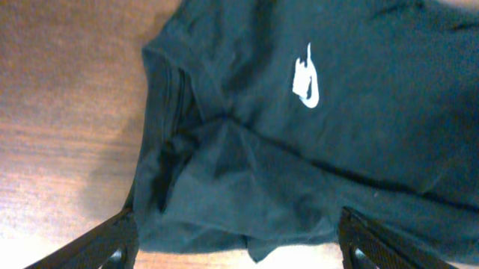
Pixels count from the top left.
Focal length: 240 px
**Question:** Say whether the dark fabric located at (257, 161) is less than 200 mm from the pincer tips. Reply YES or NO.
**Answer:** YES

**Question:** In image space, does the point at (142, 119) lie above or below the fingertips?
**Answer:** above

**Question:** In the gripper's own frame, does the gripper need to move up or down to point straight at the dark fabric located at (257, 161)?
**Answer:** down

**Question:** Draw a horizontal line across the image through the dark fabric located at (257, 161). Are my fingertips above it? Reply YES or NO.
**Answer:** NO

